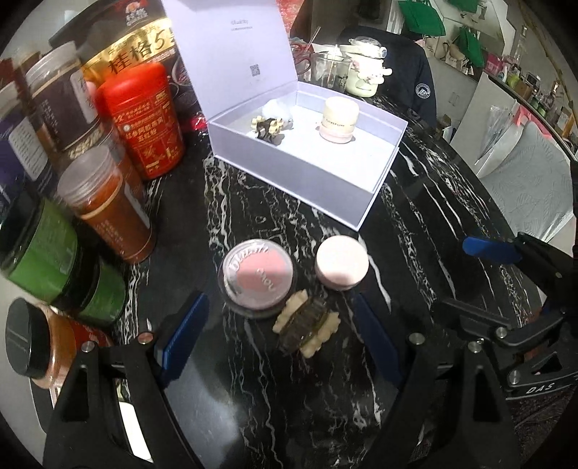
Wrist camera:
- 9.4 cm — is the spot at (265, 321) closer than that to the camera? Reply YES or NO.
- NO
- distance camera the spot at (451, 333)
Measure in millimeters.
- about 170 mm
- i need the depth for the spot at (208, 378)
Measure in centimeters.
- about 15.2 cm
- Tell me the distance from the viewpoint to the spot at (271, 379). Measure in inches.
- about 6.1 in
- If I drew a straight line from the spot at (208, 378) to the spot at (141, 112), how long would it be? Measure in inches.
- about 11.2 in
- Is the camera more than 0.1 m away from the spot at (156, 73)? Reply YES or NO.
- YES
